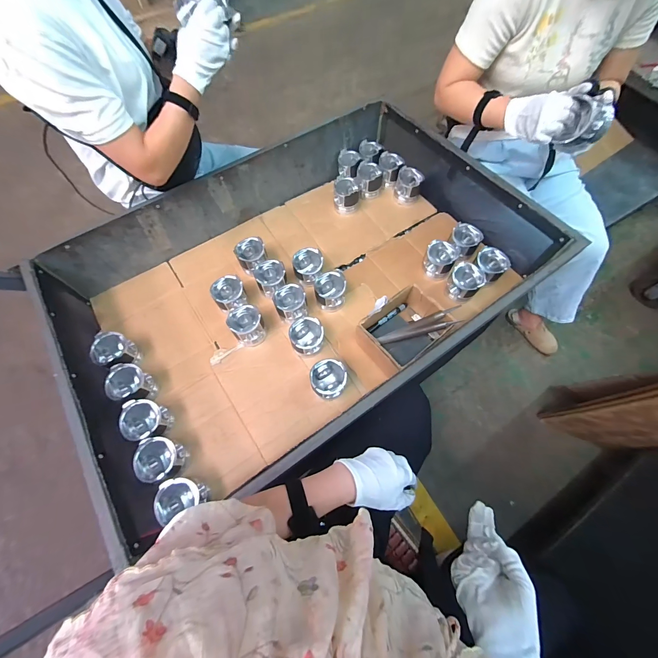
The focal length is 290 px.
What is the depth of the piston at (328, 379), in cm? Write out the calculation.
Edges: (330, 358), (330, 400)
True size ~ 9.9 cm
Size in the image = 400 - 358 = 42 px
Depth = focal length * true size / size in the image = 290 * 9.9 / 42 = 68.4 cm
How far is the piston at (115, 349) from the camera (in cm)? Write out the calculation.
Edges: (89, 353), (140, 353)
True size ~ 12.5 cm
Size in the image = 140 - 89 = 51 px
Depth = focal length * true size / size in the image = 290 * 12.5 / 51 = 71.1 cm
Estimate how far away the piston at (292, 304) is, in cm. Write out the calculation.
Edges: (284, 285), (299, 317)
True size ~ 9.7 cm
Size in the image = sqrt((299 - 284)**2 + (317 - 285)**2) = 35 px
Depth = focal length * true size / size in the image = 290 * 9.7 / 35 = 80.4 cm
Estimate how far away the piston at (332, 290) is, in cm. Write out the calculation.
Edges: (329, 270), (329, 310)
True size ~ 10.9 cm
Size in the image = 310 - 270 = 40 px
Depth = focal length * true size / size in the image = 290 * 10.9 / 40 = 79.0 cm
